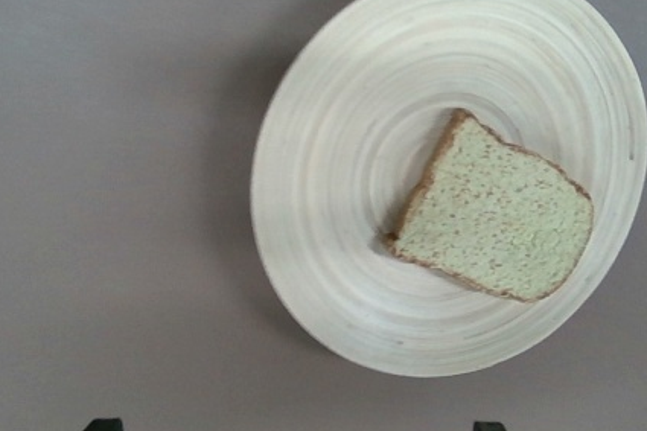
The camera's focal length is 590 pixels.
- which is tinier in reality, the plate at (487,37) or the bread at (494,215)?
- the bread
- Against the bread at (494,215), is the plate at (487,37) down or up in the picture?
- up
